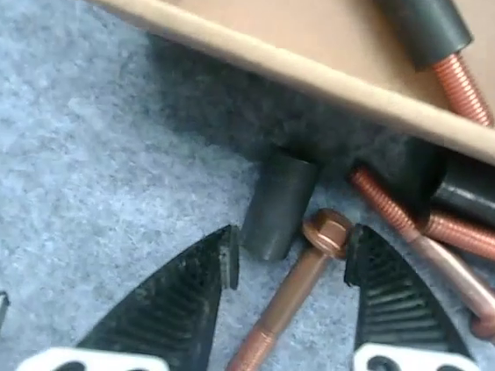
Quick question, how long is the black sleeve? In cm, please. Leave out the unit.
3.9
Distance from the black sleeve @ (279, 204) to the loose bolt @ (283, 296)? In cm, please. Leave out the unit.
3.3
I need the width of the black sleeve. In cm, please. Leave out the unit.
1.7
